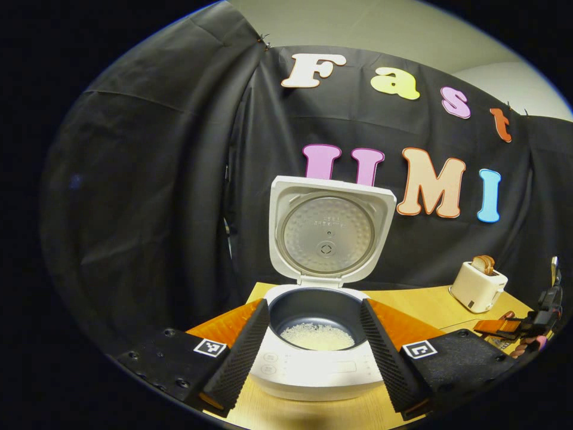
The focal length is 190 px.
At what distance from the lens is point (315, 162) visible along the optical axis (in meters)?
0.681

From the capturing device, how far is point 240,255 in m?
0.724

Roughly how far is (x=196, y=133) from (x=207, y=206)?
27.3 cm

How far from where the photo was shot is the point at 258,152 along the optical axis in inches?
26.18

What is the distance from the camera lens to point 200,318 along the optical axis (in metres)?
0.581

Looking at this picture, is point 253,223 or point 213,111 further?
point 253,223

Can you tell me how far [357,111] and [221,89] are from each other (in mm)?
517

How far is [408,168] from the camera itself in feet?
1.936

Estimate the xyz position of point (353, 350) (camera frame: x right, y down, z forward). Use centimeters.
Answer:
(8.0, 21.0, 18.4)

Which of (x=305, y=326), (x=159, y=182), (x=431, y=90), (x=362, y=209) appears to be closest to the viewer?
(x=362, y=209)

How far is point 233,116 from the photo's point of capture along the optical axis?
23.84 inches

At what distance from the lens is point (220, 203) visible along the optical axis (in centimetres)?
65.2

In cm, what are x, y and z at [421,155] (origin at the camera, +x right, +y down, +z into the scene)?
(50.2, -26.7, 56.2)

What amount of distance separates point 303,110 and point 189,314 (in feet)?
3.187

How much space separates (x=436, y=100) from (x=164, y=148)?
103.6 centimetres

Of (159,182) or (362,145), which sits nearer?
(159,182)

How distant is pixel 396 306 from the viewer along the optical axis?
1.639 ft

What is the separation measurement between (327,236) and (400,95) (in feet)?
2.438

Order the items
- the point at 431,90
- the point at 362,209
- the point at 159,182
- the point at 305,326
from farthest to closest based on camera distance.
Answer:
the point at 431,90 → the point at 159,182 → the point at 305,326 → the point at 362,209

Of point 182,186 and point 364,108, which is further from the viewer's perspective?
point 364,108

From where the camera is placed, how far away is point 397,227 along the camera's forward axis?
0.657m

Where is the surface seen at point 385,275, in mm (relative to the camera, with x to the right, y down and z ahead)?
(424, 300, 709)

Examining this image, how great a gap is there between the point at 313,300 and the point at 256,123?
683mm
